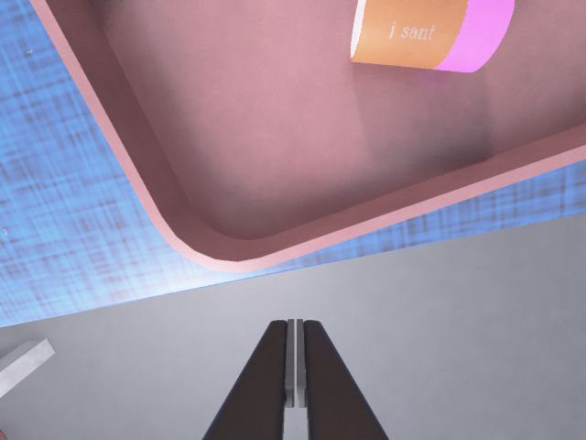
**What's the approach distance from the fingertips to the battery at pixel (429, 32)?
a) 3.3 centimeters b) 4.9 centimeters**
b

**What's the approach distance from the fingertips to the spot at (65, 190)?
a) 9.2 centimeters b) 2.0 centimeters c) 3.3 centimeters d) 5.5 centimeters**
a

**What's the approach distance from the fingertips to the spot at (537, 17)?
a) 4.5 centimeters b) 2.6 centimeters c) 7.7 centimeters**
c

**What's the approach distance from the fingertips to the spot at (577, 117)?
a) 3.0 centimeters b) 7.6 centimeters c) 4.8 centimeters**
b

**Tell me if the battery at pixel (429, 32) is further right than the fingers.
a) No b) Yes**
b

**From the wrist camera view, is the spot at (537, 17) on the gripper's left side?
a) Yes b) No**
b

